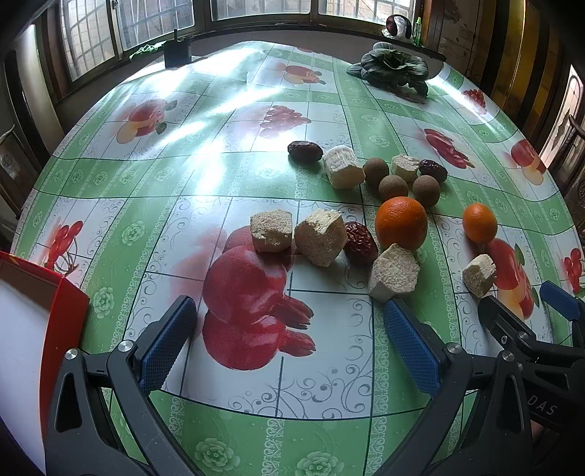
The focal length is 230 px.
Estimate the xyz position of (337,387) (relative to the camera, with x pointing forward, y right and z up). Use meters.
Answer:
(0.090, 0.023, -0.071)

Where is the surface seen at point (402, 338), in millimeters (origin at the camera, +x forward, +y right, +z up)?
(87, 52, -45)

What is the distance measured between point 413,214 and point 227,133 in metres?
0.199

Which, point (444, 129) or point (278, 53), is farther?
point (278, 53)

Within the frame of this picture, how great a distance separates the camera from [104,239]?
14.0 centimetres

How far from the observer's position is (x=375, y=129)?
0.228m

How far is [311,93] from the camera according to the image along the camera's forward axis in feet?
0.958

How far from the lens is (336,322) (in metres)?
0.110

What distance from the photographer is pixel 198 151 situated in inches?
7.86

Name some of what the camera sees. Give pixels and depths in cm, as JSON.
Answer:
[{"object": "big orange", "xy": [401, 222], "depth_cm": 11.4}, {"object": "tablecloth", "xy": [329, 420], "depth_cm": 8.0}]

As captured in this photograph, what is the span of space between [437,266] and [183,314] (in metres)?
0.155

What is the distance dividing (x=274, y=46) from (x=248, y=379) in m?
0.576

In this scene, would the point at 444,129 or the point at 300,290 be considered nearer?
the point at 300,290

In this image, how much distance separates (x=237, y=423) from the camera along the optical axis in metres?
0.079

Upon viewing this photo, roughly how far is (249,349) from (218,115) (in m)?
0.263

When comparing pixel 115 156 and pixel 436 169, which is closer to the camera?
pixel 436 169

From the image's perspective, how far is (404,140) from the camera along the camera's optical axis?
0.219m

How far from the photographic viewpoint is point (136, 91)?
0.803 feet
